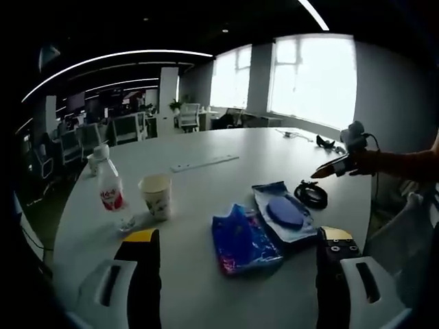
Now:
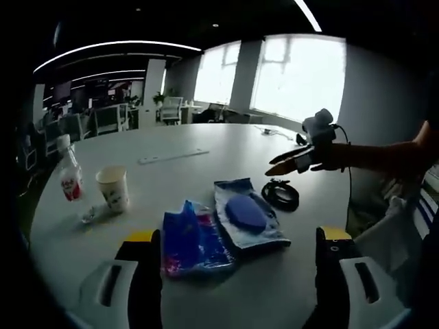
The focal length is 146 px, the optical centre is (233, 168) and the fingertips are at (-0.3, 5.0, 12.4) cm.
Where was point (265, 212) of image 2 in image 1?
[301, 211]
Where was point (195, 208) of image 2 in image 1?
[244, 211]
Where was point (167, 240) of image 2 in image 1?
[217, 242]
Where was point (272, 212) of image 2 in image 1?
[307, 210]
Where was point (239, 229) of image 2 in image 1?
[282, 227]
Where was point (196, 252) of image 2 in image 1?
[250, 250]
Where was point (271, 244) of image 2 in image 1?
[310, 238]
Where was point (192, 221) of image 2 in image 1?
[242, 223]
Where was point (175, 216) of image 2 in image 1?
[223, 219]
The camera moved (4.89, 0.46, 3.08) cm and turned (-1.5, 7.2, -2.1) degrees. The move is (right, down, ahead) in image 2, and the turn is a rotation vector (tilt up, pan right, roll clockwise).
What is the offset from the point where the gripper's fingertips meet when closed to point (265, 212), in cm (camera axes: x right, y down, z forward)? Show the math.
Match in image 1: (301, 211)
Lens distortion: too large to triangulate
Estimated depth ~ 30.7 cm
Right of the camera ~ 6.9 cm
Down from the camera ~ 9.7 cm
From the fingertips = (right, down, depth) - fingertips = (6.9, 9.7, 30.7) - (-0.3, 5.0, 12.4) = (7.2, 4.7, 18.3) cm
Is that point where the fingertips would close? no
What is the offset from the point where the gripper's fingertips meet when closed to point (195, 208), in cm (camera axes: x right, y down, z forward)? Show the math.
Match in image 1: (244, 211)
Lens distortion: too large to triangulate
Estimated depth ~ 27.3 cm
Right of the camera ~ -7.5 cm
Down from the camera ~ 7.9 cm
From the fingertips = (right, down, depth) - fingertips = (-7.5, 7.9, 27.3) - (-0.3, 5.0, 12.4) = (-7.2, 2.9, 14.9) cm
Is that point where the fingertips would close? no
